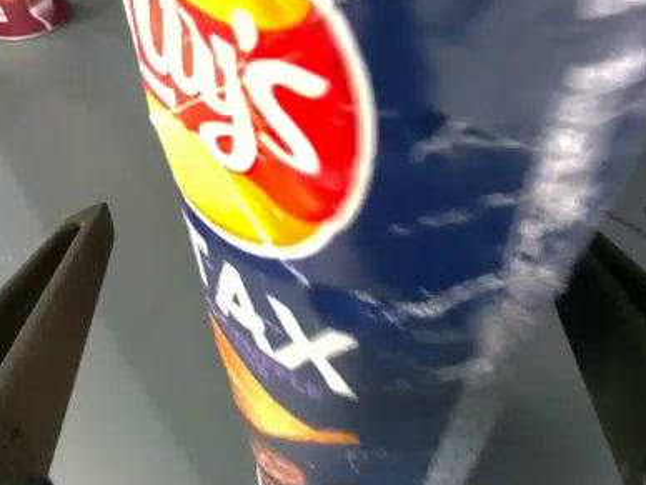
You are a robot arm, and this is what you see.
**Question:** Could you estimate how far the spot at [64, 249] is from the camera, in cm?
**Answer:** 10.3 centimetres.

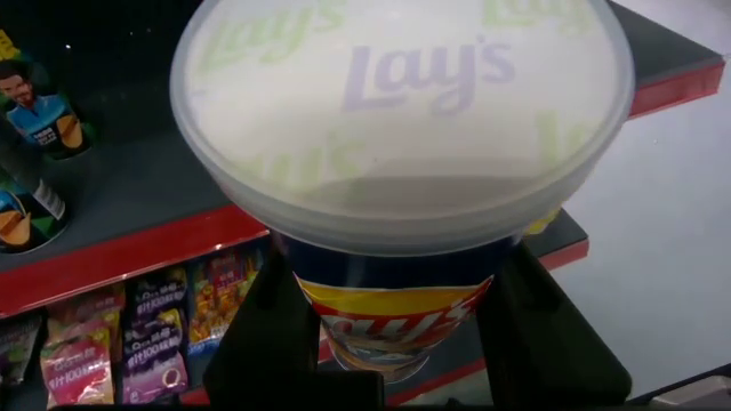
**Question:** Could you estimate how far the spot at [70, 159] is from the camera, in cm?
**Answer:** 42.2 centimetres.

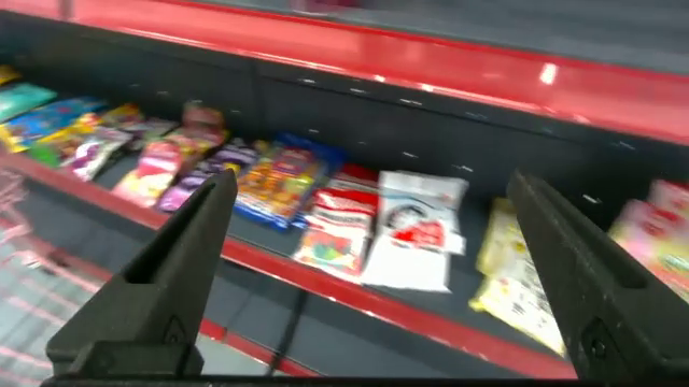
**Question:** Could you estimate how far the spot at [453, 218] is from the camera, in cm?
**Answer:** 65.8 centimetres.

